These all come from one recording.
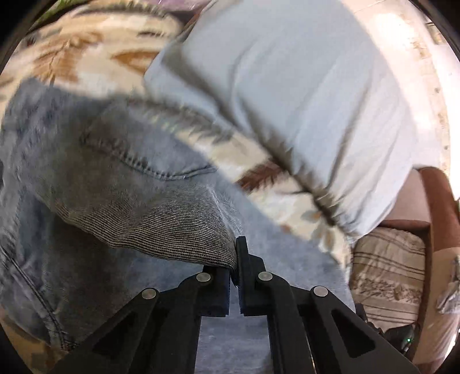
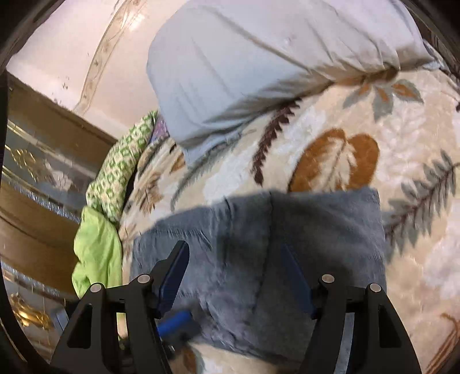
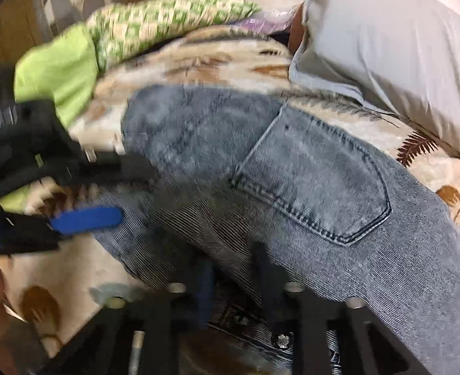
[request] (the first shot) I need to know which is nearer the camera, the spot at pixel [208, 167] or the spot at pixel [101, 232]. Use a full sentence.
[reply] Of the spot at pixel [208, 167] and the spot at pixel [101, 232], the lower depth value goes to the spot at pixel [101, 232].
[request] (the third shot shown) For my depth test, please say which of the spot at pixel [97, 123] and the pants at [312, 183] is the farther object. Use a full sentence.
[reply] Of the two, the spot at pixel [97, 123] and the pants at [312, 183], the farther is the spot at pixel [97, 123].
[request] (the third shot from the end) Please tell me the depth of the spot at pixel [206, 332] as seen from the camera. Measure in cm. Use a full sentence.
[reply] Judging by eye, the spot at pixel [206, 332] is 8.9 cm from the camera.
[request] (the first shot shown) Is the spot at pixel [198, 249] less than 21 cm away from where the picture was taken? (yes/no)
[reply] Yes.
